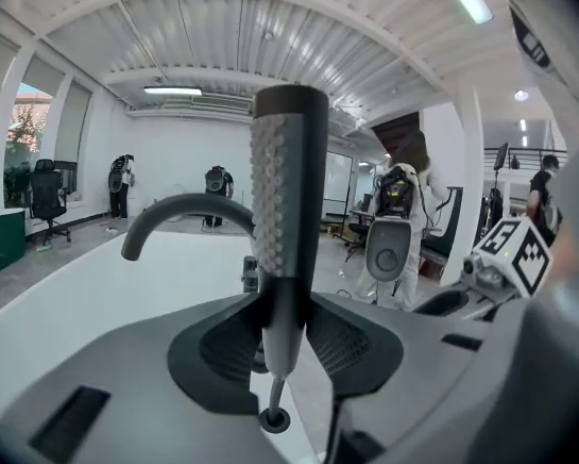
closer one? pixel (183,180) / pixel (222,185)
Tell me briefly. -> Looking at pixel (183,180) and pixel (222,185), what sits nearer the lens is pixel (222,185).
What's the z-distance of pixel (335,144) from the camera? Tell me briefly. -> In camera coordinates, pixel (335,144) has a depth of 4.2 metres.
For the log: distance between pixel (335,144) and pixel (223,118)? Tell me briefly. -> Measured in 3D, the distance from pixel (335,144) to pixel (223,118) is 3.1 metres.
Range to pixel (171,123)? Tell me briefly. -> The z-distance from the camera to pixel (171,123) is 2.8 metres.
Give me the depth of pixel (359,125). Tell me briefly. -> Relative to the camera, pixel (359,125) sits at a depth of 3.0 metres.
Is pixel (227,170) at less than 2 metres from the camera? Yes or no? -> no
